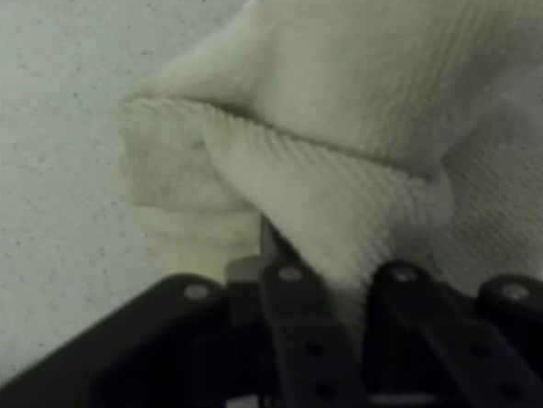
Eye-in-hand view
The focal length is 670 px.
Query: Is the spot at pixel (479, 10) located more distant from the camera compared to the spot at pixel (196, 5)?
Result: no
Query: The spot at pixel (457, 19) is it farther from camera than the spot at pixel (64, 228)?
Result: no
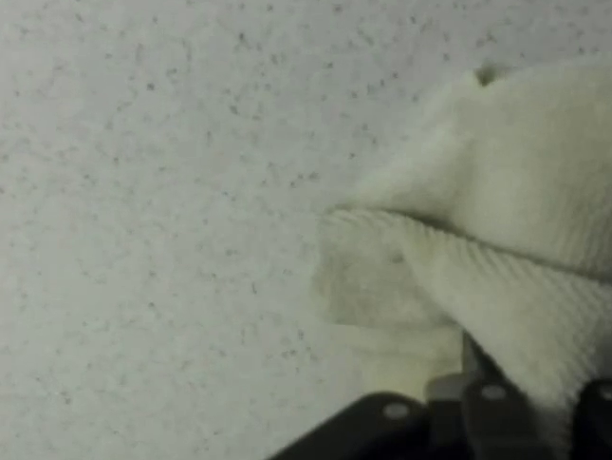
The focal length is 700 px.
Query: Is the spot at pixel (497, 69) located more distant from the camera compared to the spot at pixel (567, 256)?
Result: yes
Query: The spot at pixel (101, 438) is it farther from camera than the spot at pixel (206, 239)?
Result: yes
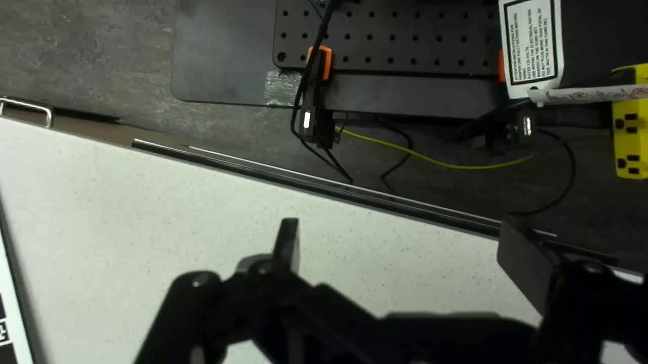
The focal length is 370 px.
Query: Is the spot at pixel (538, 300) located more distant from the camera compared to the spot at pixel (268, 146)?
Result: no
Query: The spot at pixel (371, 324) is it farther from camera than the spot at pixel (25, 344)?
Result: no
